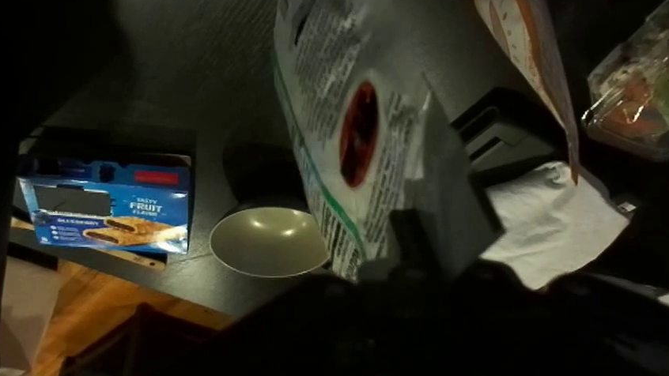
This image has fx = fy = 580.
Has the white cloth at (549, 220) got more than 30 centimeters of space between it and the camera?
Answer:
Yes.
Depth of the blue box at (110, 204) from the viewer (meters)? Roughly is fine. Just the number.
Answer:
0.70
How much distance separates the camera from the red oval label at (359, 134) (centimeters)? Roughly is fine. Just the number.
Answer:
18
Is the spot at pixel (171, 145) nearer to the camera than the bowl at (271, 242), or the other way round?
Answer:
spot at pixel (171, 145)
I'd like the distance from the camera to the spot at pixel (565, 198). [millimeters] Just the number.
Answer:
703
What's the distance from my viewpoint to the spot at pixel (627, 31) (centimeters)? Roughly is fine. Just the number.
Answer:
59
